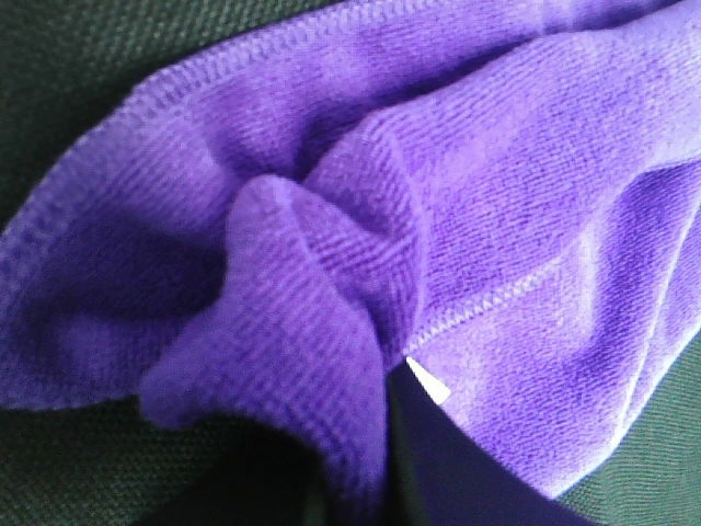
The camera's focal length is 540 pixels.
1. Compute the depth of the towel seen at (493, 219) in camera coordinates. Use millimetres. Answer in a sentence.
The estimated depth of the towel seen at (493, 219) from the camera is 117 mm.
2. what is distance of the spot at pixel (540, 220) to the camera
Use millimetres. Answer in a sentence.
The z-distance from the camera to the spot at pixel (540, 220) is 120 mm.
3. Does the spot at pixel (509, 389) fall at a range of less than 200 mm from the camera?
yes
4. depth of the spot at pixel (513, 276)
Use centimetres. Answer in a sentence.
In this image, the depth of the spot at pixel (513, 276) is roughly 11.9 cm.
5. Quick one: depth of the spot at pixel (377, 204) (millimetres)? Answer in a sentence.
The distance from the camera to the spot at pixel (377, 204) is 97 mm.
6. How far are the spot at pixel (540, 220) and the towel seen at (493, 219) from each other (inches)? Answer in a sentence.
The segment joining the spot at pixel (540, 220) and the towel seen at (493, 219) has a length of 0.5 in.
